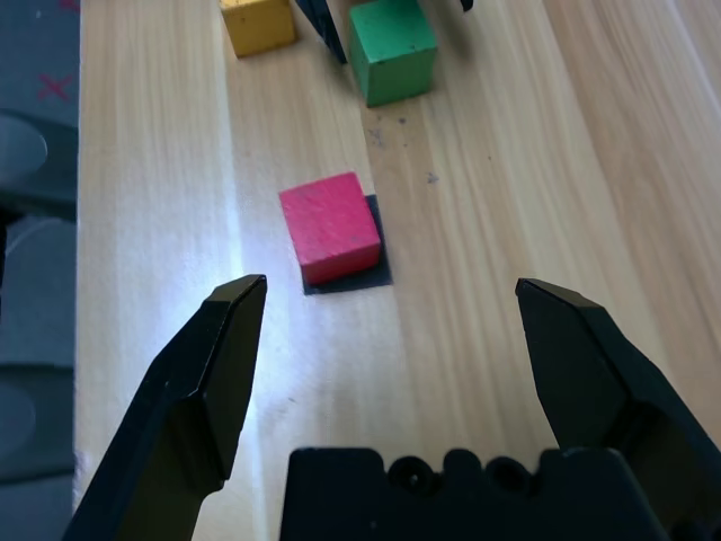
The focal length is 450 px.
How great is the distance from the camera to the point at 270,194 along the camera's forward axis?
0.267m

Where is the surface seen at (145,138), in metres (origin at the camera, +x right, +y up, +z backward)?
(-0.130, 0.082, -0.275)

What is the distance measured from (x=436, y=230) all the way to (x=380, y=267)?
41mm

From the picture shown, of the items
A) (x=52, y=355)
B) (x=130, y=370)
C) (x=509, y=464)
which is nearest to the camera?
(x=509, y=464)

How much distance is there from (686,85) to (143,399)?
0.367 metres

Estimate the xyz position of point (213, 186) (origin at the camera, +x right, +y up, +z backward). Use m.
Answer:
(-0.085, 0.050, -0.267)

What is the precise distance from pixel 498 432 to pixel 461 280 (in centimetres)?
8.3

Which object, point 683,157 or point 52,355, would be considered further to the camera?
point 52,355

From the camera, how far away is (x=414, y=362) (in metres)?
0.238

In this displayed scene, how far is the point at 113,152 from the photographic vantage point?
0.890ft

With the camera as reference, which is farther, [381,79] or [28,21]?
[28,21]

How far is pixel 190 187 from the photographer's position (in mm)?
266

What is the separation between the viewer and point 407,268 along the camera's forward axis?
0.255 metres

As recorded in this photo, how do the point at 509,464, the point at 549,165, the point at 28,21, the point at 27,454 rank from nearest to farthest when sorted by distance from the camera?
the point at 509,464 < the point at 549,165 < the point at 27,454 < the point at 28,21

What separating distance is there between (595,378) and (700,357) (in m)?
0.205

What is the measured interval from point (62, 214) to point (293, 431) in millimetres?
378

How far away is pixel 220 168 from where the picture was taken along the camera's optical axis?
270 mm

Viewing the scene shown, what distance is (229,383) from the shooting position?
0.094m

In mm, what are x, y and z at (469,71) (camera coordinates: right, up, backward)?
(78, 134, -298)

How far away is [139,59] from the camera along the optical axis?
0.961ft

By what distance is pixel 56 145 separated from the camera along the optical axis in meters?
0.430

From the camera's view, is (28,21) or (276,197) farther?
(28,21)

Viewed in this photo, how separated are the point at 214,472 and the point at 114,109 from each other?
26.9cm
